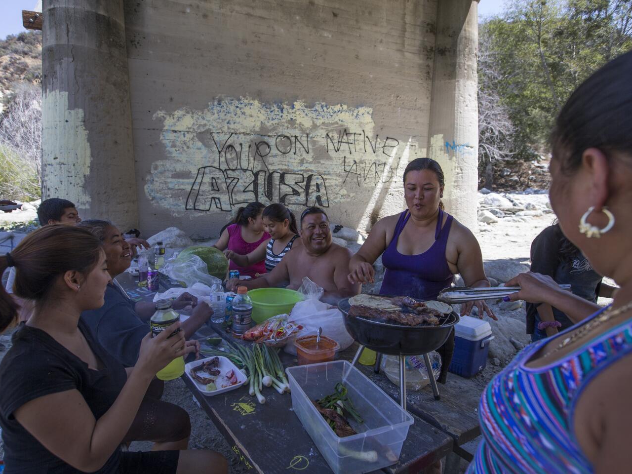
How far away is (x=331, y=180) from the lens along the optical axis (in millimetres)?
8219

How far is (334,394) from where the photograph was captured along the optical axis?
6.25 ft

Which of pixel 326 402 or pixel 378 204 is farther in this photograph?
pixel 378 204

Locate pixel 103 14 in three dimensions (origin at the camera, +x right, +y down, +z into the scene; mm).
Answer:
(-3133, -3276, 5712)

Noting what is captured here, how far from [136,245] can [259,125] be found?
3.79m

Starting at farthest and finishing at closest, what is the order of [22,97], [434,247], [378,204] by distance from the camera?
1. [22,97]
2. [378,204]
3. [434,247]

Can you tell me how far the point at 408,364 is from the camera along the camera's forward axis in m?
2.18

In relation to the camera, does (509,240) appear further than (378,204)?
Yes

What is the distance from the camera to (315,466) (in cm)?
152

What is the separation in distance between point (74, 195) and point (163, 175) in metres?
1.43

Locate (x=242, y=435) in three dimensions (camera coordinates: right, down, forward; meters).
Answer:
(-0.32, 0.86, 1.69)

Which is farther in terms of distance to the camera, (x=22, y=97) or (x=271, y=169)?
(x=22, y=97)

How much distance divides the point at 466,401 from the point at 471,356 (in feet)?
2.83

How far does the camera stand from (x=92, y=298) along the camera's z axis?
1677 millimetres

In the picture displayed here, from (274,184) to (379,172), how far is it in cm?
249

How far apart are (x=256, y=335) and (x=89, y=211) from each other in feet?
15.4

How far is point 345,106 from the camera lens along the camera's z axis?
8131 millimetres

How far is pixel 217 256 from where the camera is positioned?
4.26 meters

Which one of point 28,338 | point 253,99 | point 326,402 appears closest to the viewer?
point 28,338

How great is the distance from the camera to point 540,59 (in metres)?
16.1

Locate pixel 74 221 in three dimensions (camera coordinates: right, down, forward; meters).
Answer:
(-2.28, -0.14, 3.65)

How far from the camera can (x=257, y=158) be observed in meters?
7.43

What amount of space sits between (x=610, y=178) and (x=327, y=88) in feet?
25.4
